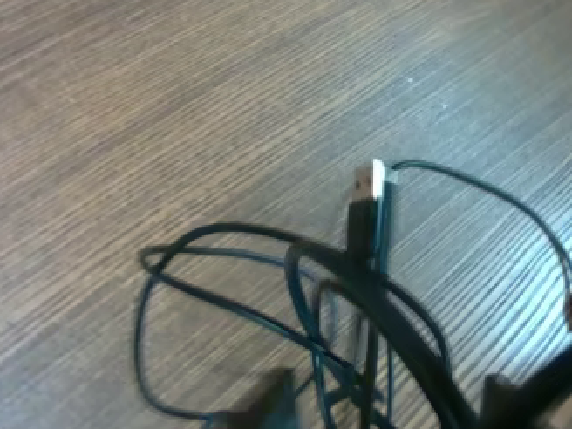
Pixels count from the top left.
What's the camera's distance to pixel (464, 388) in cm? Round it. 34 centimeters
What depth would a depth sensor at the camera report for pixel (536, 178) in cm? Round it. 37 centimeters
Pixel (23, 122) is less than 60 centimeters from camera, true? Yes
